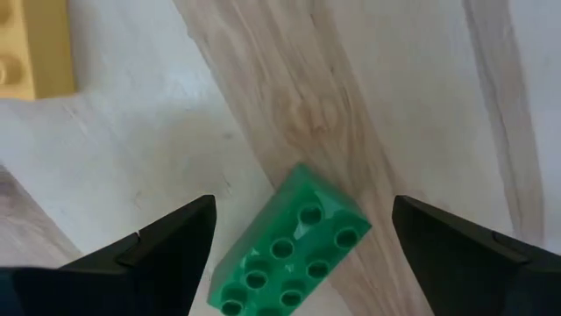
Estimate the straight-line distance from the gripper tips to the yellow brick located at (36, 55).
about 10.0 cm
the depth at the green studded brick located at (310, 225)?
about 9.6 cm
